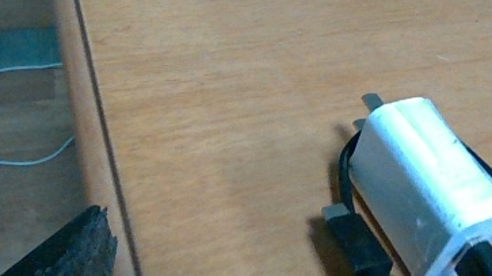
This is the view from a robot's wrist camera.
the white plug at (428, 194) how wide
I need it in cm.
I'd put it at 5.0 cm.
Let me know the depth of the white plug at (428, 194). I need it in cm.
Roughly 15.7 cm from the viewpoint.
